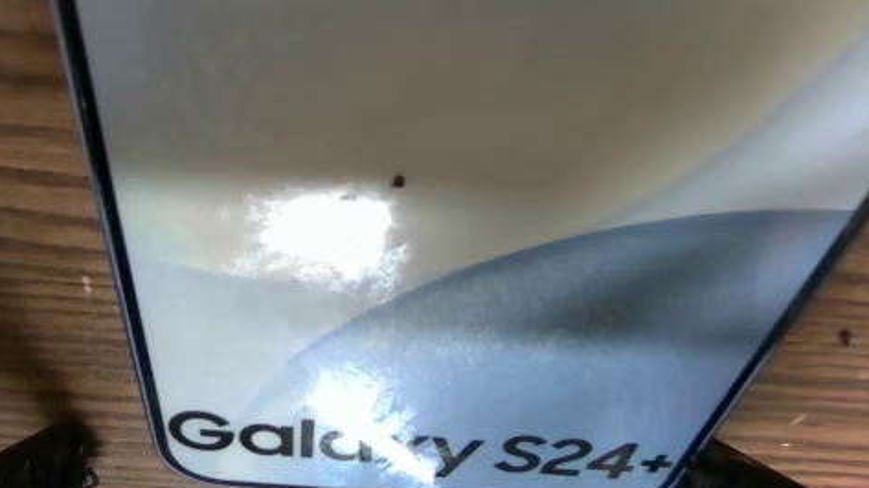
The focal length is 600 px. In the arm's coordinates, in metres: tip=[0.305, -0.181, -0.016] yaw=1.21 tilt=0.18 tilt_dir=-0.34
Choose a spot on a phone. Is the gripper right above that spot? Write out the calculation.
Phone: pixel (500, 147)
Where the gripper would land: (371, 454)
Gap right in the image ~ 0.012 m
Gap up in the image ~ 0.058 m
Image right, in the arm's axes = (cos(yaw), sin(yaw)) = (cos(1.21), sin(1.21)) = (0.353, 0.936)
Image up, in the arm's axes = (-sin(yaw), cos(yaw)) = (-0.936, 0.353)
Move = gap right * image right + gap up * image up = 0.012 * (0.353, 0.936) + 0.058 * (-0.936, 0.353) = (-0.050, 0.032) m
New position = tip + move = (0.305, -0.181) + (-0.050, 0.032) = (0.255, -0.149) m
Distance to move = sqrt((-0.050)**2 + 0.032**2) = 0.059 m
Lined up (within 0.02 m)? 0.059 >= 0.02, so no
